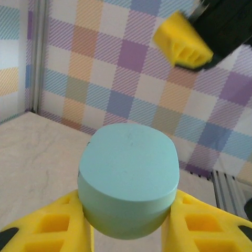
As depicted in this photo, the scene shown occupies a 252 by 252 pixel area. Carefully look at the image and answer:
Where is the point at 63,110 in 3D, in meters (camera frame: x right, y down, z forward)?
(-0.250, -0.062, 0.829)

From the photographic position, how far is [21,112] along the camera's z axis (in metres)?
0.787

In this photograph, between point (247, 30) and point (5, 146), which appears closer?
point (247, 30)

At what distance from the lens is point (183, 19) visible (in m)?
0.201

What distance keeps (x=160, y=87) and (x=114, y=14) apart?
276 millimetres

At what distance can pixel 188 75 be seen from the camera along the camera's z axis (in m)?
0.659

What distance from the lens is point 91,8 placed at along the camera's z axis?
0.662 metres

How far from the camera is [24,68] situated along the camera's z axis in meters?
0.731

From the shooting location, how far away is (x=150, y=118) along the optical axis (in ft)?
2.444

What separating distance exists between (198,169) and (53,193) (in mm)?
525

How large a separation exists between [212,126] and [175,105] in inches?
5.69

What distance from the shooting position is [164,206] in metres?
0.069

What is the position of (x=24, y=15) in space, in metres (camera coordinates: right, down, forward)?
(-0.324, -0.352, 0.651)

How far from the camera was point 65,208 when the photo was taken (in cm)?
7.1

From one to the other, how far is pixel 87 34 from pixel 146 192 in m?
0.723

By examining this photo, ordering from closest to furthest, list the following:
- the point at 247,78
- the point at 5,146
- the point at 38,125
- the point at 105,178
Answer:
the point at 105,178
the point at 5,146
the point at 247,78
the point at 38,125

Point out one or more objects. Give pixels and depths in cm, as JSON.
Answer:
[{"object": "light-blue round charging case", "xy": [128, 173], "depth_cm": 7.1}]

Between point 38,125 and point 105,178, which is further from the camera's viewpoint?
point 38,125
